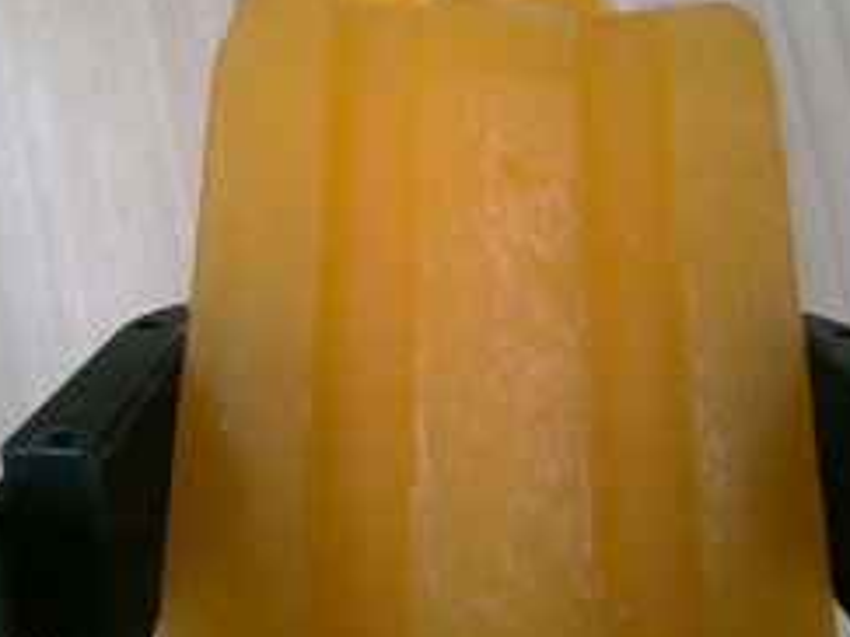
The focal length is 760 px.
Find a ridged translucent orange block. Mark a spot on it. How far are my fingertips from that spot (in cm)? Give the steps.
Where the fingertips would meet: at (468, 334), depth ≈ 11.2 cm
Ridged translucent orange block: at (491, 379), depth ≈ 7.5 cm
Forward = object depth - fingertip depth = 7.5 - 11.2 = -3.7 cm
Right of the fingertips ≈ -0.1 cm
Down from the fingertips ≈ 0.2 cm
Distance = √(forward² + right² + down²) = √((-3.7)² + (-0.1)² + 0.2²) = 3.7 cm
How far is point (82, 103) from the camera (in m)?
0.20
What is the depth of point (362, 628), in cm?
7.2
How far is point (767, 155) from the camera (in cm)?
8.2
